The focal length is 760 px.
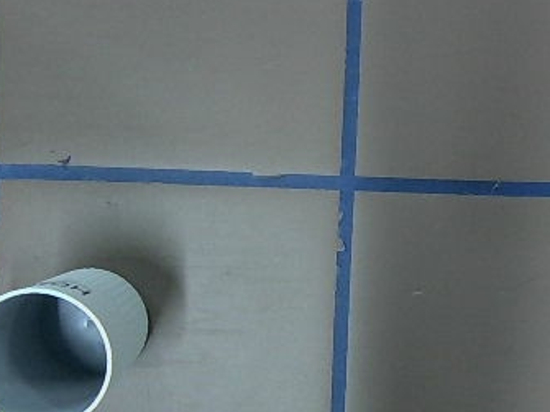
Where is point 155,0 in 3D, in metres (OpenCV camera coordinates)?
(-0.078, -0.136, 0.518)

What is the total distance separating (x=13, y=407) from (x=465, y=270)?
0.298 meters

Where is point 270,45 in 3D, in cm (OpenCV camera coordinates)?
(-0.3, -10.7, 51.3)

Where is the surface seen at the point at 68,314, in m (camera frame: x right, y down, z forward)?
(-0.142, 0.075, 0.540)

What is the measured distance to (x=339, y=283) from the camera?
0.521 meters

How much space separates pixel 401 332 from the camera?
1.706ft

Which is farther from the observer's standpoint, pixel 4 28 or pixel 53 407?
pixel 4 28

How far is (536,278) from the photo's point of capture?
508 mm

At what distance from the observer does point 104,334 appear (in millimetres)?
444

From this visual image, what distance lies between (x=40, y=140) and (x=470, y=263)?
11.96 inches

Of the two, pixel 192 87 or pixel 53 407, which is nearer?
pixel 53 407

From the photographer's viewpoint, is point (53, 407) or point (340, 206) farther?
point (340, 206)

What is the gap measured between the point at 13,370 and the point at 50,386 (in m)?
0.028

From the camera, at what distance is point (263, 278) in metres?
0.526

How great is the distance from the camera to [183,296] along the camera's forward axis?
1.748 feet

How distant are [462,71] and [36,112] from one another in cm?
28.7

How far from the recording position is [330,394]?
1.733ft

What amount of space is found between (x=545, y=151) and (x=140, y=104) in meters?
0.276

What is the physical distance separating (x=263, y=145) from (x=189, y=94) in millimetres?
60

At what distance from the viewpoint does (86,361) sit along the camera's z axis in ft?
1.778

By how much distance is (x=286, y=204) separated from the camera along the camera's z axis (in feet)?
1.708
